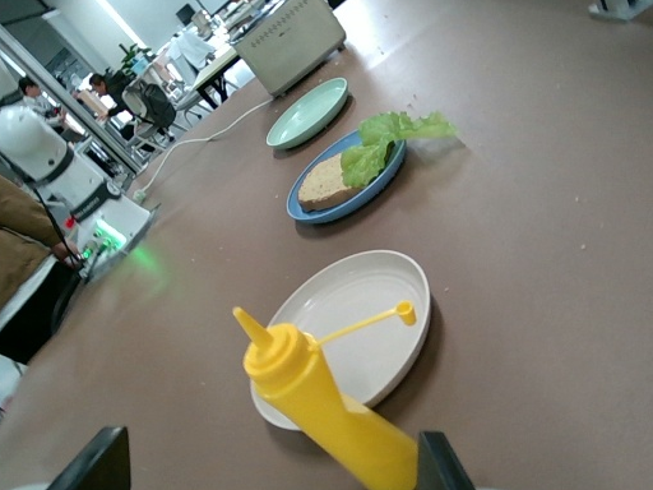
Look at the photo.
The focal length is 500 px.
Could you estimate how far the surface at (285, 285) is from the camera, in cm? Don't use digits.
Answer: sixty-two centimetres
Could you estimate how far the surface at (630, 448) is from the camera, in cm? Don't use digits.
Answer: twenty-seven centimetres
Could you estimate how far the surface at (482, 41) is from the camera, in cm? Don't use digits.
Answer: seventy-eight centimetres
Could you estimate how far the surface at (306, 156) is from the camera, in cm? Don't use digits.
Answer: eighty-nine centimetres
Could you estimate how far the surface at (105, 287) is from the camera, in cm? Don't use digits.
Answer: one hundred nine centimetres
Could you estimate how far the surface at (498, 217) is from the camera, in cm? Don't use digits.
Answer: forty-seven centimetres
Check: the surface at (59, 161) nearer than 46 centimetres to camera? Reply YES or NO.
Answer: NO
